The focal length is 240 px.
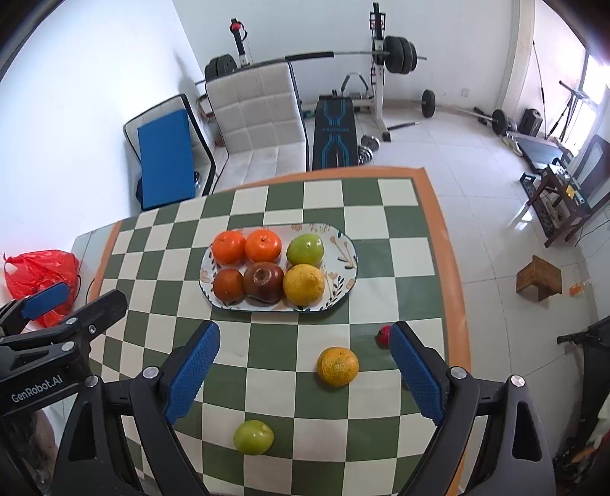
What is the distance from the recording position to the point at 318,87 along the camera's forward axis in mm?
1662

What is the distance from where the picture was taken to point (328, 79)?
62.21 inches

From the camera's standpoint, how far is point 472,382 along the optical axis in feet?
0.196

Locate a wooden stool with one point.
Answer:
(539, 278)

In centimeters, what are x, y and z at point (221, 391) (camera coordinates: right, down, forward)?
(-13.6, 21.9, 33.0)

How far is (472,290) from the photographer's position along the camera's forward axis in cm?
100.4

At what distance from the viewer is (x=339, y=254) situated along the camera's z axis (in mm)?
394

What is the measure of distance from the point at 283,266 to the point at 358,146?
4.368ft

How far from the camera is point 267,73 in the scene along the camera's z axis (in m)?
0.743

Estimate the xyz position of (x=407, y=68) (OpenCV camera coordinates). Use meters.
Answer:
(0.723, -1.318, 1.108)

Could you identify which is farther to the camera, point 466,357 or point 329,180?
point 329,180

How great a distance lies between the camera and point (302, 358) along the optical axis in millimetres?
341

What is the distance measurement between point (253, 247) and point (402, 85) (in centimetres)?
223.9

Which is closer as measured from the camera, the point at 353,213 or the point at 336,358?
the point at 336,358

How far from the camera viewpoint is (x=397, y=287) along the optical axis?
0.366 metres

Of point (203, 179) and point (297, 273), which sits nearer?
point (297, 273)

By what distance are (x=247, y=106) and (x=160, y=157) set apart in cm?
46.8

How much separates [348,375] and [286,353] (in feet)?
0.367
